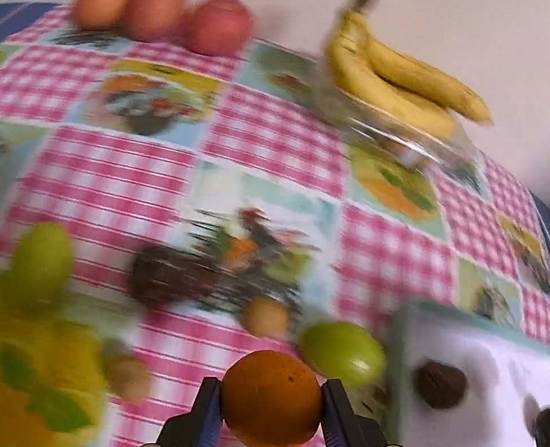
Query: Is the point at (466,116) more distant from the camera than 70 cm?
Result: Nope.
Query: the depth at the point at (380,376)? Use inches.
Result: Around 8.8 in.
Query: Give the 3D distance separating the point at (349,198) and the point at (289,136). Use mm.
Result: ~80 mm
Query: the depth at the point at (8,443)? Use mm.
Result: Around 120 mm.
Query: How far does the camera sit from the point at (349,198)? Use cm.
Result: Roughly 29.8 cm.
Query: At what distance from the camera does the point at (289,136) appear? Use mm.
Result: Around 318 mm.
